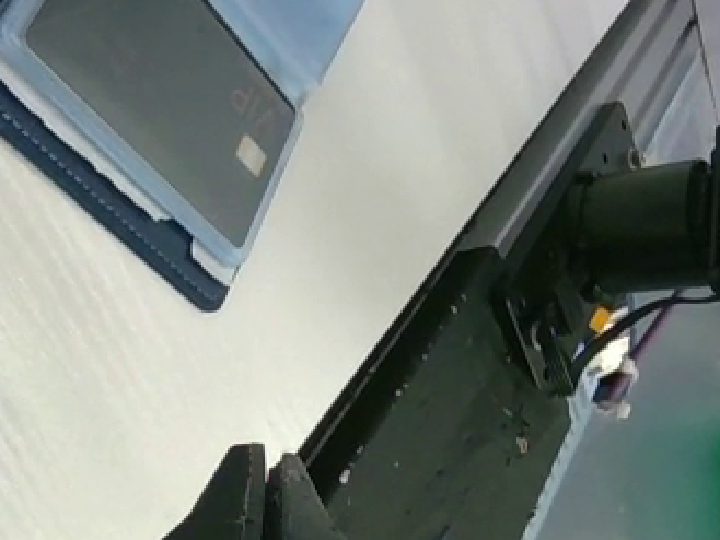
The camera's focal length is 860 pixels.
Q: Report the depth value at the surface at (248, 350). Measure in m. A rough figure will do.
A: 0.27m
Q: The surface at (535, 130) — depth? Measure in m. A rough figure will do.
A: 0.46m
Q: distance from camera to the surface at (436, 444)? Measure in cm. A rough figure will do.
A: 35cm
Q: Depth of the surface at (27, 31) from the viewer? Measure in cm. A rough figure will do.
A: 20cm
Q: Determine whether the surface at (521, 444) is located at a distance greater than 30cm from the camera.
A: Yep
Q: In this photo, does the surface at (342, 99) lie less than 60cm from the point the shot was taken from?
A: Yep
